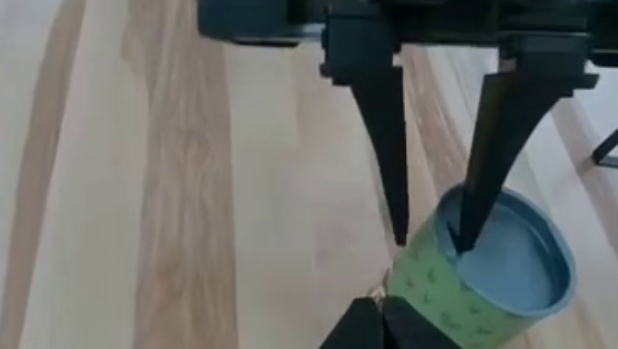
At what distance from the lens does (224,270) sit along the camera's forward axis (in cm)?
27.0

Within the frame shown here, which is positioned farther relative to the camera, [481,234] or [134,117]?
[134,117]

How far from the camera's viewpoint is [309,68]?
1.290 ft

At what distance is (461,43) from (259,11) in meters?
0.08

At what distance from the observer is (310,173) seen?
0.33 m

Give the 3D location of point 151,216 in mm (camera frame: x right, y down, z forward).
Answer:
(-80, 21, 278)

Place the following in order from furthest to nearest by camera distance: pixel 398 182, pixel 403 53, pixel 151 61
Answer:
pixel 403 53, pixel 151 61, pixel 398 182

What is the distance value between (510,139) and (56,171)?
215 millimetres

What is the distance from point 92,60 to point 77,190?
0.321 feet

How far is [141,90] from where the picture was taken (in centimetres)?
33.1

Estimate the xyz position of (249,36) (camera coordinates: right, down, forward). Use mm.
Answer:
(-21, -49, 204)

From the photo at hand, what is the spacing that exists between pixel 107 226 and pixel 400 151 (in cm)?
14.6

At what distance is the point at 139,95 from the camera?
32.8cm

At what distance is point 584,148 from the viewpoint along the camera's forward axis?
17.31 inches

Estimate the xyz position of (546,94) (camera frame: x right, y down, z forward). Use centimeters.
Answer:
(8.5, -2.9, 20.0)

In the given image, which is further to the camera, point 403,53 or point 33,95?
point 403,53

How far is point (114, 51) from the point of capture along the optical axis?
34.5 cm

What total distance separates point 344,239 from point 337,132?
83mm

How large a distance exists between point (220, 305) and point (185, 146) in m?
0.10

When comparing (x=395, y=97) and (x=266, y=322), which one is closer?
(x=395, y=97)

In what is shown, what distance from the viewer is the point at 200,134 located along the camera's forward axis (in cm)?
32.3

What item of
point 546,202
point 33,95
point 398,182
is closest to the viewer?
point 398,182

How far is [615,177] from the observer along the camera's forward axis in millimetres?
428
